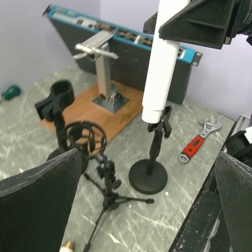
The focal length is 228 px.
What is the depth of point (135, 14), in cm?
88.4
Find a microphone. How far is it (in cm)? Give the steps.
Pixel: (162, 68)
Opposite edges: (150, 57), (175, 63)
Size in pixels = √((175 - 150)² + (63 - 57)²) = 26 px
Actual size ≈ 3.1 cm
Depth = focal length × actual size / size in pixels = 228 × 3.1 / 26 = 27.2 cm
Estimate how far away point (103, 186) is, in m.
0.603
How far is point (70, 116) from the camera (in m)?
0.737
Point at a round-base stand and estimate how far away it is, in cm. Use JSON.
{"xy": [148, 176], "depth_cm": 62.9}
